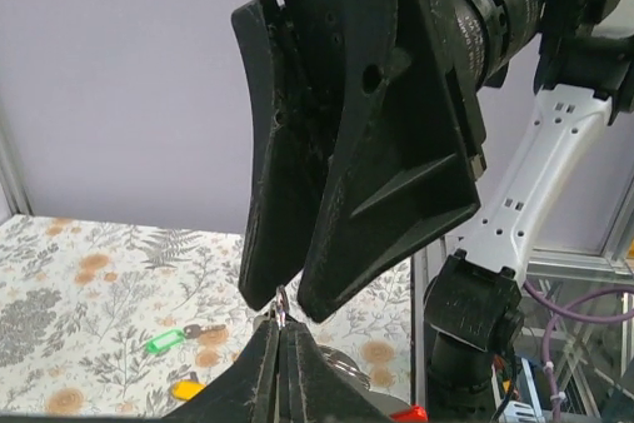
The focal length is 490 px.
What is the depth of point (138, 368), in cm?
56.2
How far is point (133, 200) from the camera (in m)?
0.876
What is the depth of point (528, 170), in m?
0.450
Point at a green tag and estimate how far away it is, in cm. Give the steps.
Pixel: (170, 338)
Edge pixels: (148, 350), (182, 333)
Apparent size = sqrt((182 - 148)**2 + (350 - 333)**2) = 38 px
True size ~ 4.5 cm
Depth = focal length * true size / apparent size = 490 * 4.5 / 38 = 58.0 cm
